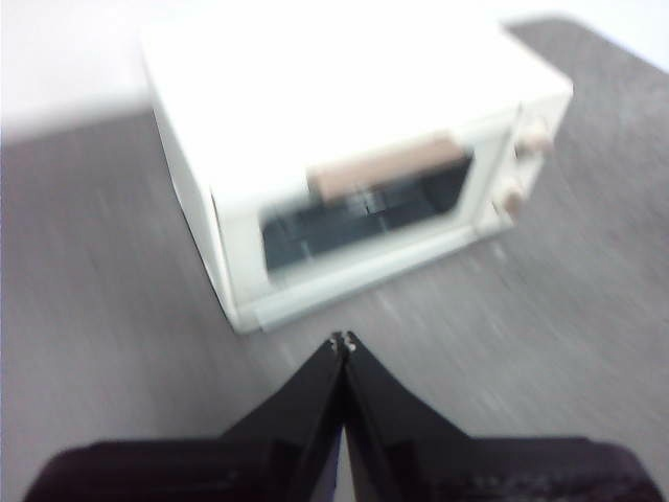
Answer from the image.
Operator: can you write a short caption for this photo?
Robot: a blurry view from above of a white toy-like oven on a grey surface, with a dark gripper in front.
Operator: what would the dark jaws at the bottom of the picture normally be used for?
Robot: they're for gripping and picking things up.
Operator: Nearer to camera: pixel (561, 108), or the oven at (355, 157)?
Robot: The oven at (355, 157).
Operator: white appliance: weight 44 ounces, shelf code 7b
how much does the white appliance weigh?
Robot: 44 ounces
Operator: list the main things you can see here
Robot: a white oven, a dark gripper, a grey surface
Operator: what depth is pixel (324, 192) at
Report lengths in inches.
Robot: Around 14.1 inches.
